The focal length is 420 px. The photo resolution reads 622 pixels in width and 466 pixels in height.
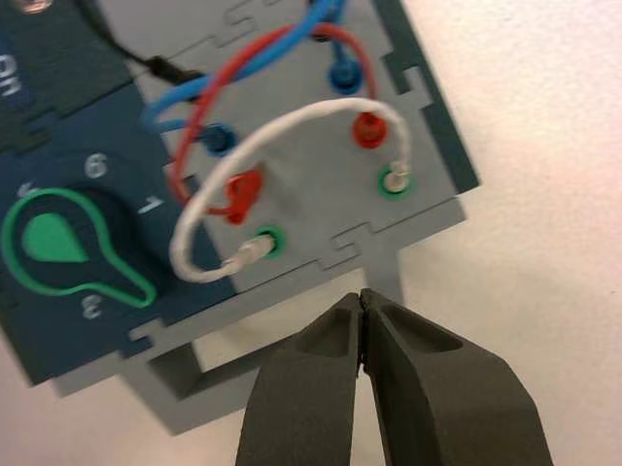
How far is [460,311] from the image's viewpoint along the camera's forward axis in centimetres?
25.1

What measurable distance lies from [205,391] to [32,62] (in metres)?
0.164

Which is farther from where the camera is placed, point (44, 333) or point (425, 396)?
point (44, 333)

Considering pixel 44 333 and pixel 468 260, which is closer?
pixel 44 333

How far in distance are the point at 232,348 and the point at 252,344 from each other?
1.4cm

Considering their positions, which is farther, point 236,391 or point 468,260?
point 468,260

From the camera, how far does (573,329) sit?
9.52 inches

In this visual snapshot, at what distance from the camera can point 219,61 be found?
0.556 ft

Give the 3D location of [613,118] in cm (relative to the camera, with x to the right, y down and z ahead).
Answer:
(17.4, -6.6, 22.5)

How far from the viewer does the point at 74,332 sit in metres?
0.194

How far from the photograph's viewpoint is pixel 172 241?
181mm

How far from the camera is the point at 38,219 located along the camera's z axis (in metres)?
0.172

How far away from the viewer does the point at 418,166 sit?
6.49 inches

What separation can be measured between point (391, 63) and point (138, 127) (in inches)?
4.23

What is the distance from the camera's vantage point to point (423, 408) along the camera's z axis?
73mm

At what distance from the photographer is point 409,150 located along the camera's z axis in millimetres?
163

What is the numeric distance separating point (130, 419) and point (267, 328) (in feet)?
0.394

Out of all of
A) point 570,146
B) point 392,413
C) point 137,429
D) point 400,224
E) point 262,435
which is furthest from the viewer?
point 137,429

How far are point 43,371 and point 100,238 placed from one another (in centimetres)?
8.0

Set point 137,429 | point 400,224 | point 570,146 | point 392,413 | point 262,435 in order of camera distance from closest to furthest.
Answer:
1. point 262,435
2. point 392,413
3. point 400,224
4. point 570,146
5. point 137,429

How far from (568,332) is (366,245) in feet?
0.530

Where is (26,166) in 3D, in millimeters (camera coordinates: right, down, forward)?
(-123, -29, 186)

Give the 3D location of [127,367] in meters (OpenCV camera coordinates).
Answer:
(-0.084, 0.062, 0.196)
